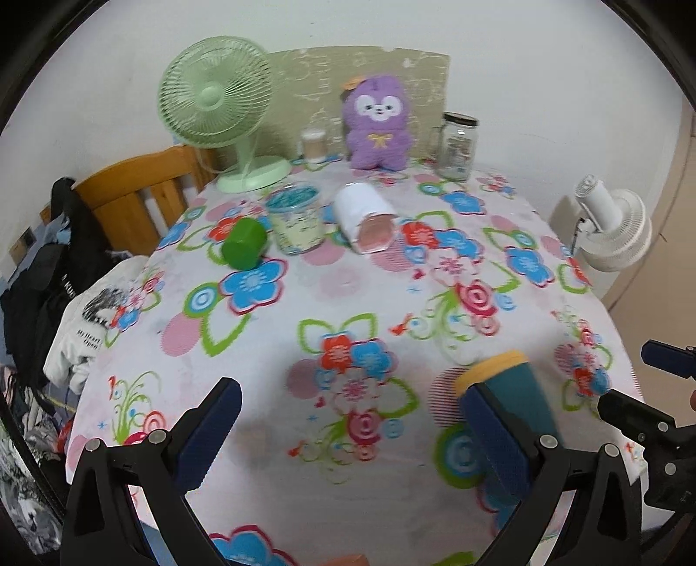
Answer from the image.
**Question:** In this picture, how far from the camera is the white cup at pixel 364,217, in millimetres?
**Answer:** Around 288 millimetres.

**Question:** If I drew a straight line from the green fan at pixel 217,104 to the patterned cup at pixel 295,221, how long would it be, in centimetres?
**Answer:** 27.5 centimetres or so.

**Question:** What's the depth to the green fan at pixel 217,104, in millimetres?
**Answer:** Looks like 302 millimetres.

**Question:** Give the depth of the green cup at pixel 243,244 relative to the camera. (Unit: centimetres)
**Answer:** The depth is 28.8 centimetres.

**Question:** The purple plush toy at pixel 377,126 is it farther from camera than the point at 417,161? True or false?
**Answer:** false

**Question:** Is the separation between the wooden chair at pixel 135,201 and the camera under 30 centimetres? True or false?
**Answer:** false

